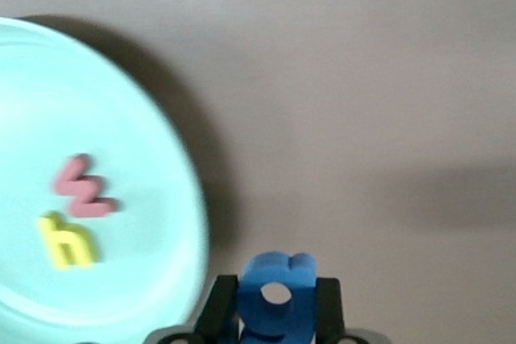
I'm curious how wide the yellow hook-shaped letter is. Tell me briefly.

2.6 cm

